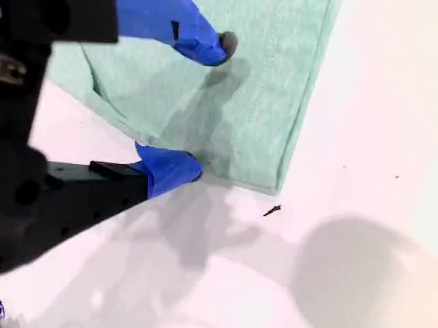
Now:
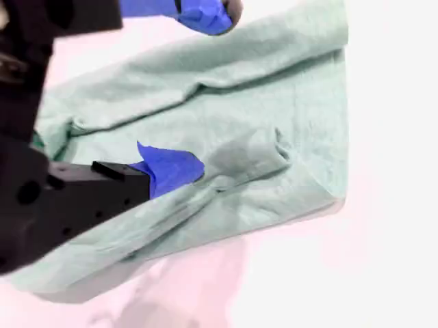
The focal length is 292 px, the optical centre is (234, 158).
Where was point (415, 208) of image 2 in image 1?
out of view
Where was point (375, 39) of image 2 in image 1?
out of view
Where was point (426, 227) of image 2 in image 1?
out of view
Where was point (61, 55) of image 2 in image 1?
out of view
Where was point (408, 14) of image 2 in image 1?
out of view
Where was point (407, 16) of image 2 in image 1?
out of view
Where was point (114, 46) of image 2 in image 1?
out of view
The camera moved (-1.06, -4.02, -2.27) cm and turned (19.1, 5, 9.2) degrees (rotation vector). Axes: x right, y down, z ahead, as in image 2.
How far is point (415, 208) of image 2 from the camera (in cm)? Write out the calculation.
In image 1: out of view, so can't triangulate
Depth ≈ 13.7 cm
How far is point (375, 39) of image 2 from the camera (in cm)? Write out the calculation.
In image 1: out of view, so can't triangulate
Depth ≈ 16.6 cm
